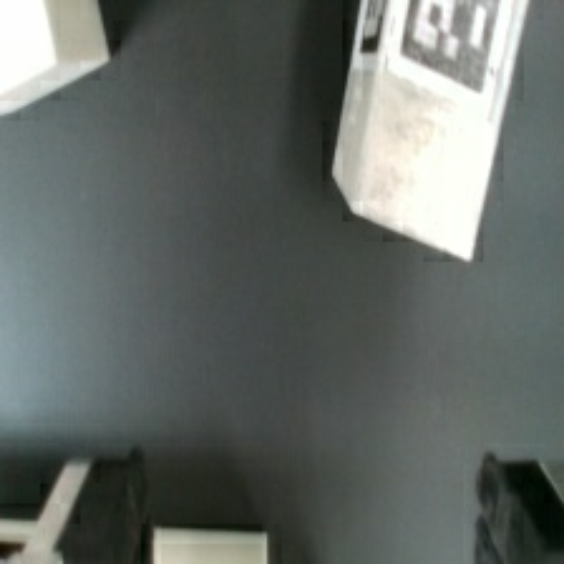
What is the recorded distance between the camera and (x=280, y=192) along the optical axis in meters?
0.122

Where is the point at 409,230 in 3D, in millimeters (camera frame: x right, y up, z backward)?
(29, 6, -93)

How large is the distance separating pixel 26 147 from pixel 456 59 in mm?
116

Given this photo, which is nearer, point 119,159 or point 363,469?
point 119,159

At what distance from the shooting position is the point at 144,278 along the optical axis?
4.88 inches

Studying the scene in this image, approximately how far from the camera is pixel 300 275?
0.414 feet

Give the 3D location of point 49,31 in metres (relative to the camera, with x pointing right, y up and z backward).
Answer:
(-0.050, 0.029, -0.084)

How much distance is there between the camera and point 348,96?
112mm

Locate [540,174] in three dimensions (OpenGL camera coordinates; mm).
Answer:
(79, 18, -125)

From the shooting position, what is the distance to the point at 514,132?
0.400 feet

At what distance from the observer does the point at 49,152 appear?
0.116 meters

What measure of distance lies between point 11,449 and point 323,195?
0.112 m

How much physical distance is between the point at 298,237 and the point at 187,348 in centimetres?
4.1

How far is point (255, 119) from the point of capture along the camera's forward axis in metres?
0.118

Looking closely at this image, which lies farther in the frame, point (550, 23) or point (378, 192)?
point (550, 23)

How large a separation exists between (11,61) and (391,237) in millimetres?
102

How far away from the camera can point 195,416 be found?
0.133 meters

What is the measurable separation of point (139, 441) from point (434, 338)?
0.327 ft

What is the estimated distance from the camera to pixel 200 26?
11.3 centimetres

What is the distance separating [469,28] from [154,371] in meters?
0.104

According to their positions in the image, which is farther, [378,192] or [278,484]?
[278,484]
